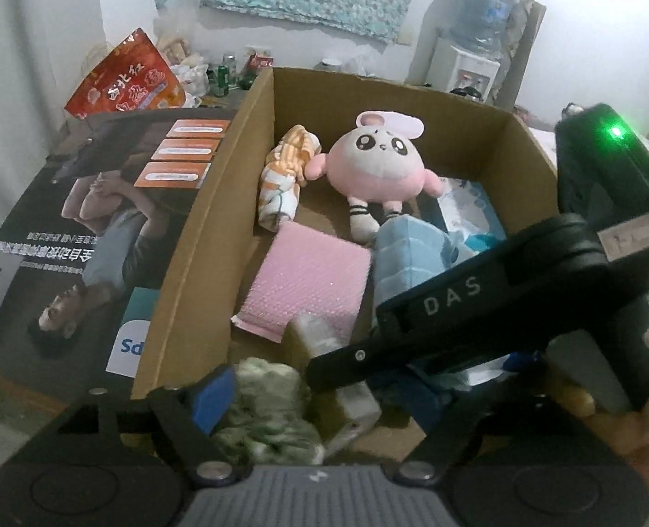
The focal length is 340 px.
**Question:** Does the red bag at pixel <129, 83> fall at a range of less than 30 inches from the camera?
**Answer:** No.

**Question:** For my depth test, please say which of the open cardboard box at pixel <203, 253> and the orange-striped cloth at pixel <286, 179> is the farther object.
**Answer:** orange-striped cloth

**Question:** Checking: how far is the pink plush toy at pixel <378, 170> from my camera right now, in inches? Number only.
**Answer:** 12.3

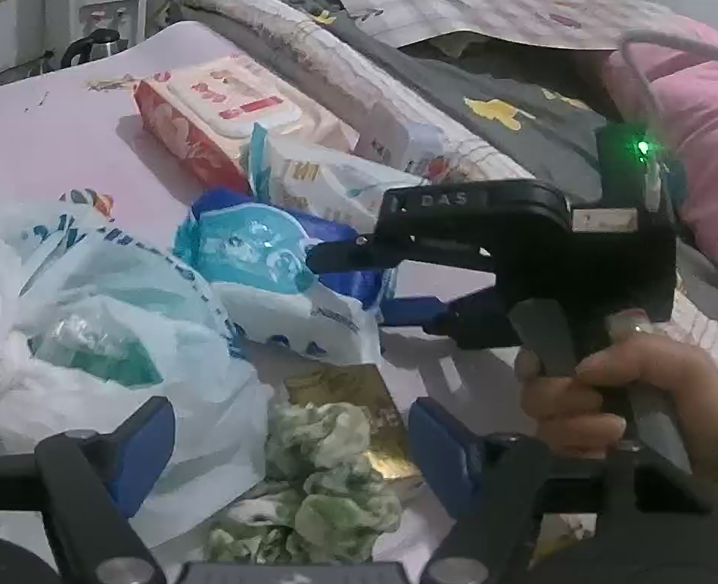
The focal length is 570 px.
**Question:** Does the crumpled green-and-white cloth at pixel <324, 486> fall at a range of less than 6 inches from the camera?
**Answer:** No.

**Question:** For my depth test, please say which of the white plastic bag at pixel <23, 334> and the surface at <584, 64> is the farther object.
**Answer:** surface at <584, 64>

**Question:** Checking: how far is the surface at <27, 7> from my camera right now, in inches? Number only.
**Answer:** 56.0

